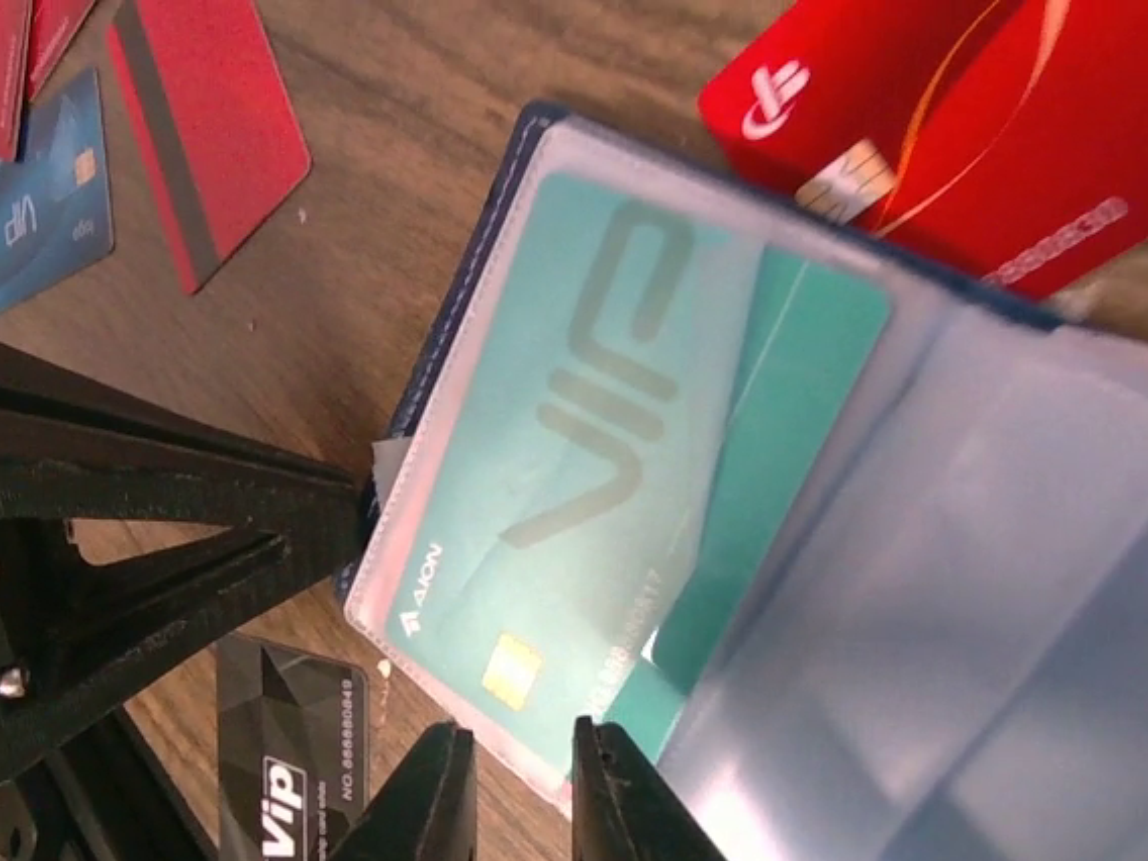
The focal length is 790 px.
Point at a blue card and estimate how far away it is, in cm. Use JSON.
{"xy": [43, 213], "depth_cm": 24.2}
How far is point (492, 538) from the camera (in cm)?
13.0
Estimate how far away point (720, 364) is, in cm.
10.6
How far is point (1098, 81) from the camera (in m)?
0.09
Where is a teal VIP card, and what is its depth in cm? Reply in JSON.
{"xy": [667, 368], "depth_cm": 11.0}
